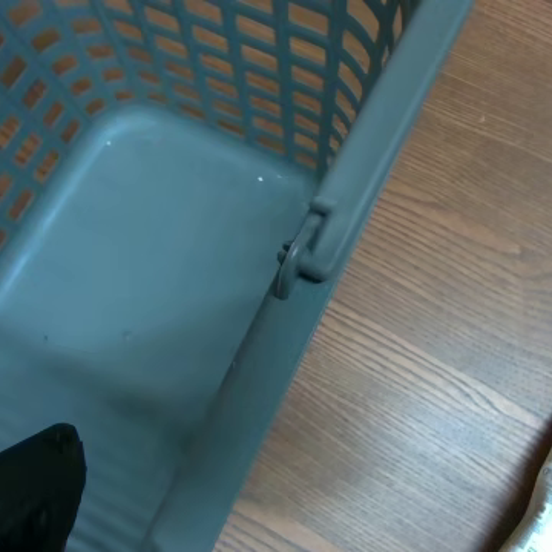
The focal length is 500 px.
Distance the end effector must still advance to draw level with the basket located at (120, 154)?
Around 0.355 meters

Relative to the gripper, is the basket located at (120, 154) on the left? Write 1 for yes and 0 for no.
1

